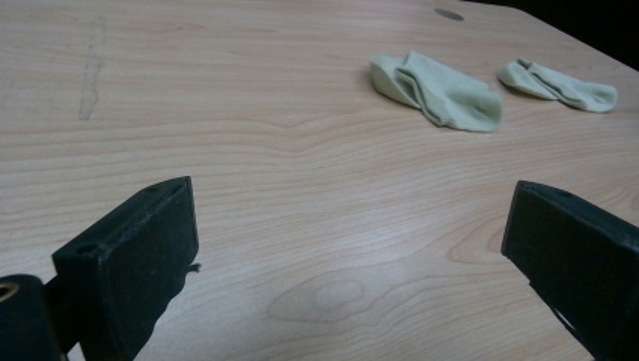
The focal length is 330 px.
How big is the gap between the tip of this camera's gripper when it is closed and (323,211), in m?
0.064

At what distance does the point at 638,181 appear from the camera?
26.5 centimetres

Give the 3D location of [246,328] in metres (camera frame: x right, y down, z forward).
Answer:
(-0.028, 0.058, 0.126)

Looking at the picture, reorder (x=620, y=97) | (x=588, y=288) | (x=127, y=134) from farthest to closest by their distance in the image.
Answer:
(x=620, y=97)
(x=127, y=134)
(x=588, y=288)

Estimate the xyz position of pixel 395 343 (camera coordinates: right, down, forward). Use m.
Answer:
(0.032, 0.067, 0.133)

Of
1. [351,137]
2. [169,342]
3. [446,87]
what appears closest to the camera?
[169,342]

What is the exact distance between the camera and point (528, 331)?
0.148 metres

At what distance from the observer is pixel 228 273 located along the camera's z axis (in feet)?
0.459

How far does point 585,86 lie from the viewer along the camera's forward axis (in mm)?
373

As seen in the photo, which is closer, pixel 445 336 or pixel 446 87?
pixel 445 336

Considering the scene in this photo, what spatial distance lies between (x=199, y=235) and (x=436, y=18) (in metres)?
0.493

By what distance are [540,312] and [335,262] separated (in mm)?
103

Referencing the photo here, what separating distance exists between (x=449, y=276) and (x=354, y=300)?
5.4cm

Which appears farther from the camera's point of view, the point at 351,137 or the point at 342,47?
the point at 342,47

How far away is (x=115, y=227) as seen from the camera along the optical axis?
64 millimetres

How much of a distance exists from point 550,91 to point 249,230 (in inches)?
14.84

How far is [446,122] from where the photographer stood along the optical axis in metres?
0.263

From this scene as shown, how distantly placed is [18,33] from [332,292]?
291 millimetres

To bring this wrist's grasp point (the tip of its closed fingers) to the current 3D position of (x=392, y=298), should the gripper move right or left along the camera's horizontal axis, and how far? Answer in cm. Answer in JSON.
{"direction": "right", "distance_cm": 2.3}

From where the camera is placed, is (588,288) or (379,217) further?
(379,217)

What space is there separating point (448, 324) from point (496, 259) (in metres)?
0.055

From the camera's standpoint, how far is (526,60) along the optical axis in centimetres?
39.4

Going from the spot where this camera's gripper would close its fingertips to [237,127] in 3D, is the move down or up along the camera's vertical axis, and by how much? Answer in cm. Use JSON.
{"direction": "up", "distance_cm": 4.1}

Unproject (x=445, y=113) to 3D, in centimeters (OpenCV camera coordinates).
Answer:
(10.4, -5.4, 26.6)

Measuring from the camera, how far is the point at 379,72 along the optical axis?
0.275 m

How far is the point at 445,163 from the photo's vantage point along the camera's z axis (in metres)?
0.229

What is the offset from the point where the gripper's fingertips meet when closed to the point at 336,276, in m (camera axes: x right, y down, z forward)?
(-0.002, 0.037, 0.037)
